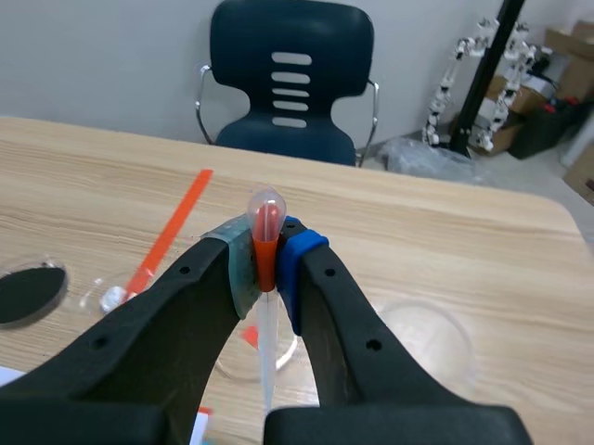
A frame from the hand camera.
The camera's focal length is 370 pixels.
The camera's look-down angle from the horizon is 46°.
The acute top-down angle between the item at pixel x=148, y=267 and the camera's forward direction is 9°.
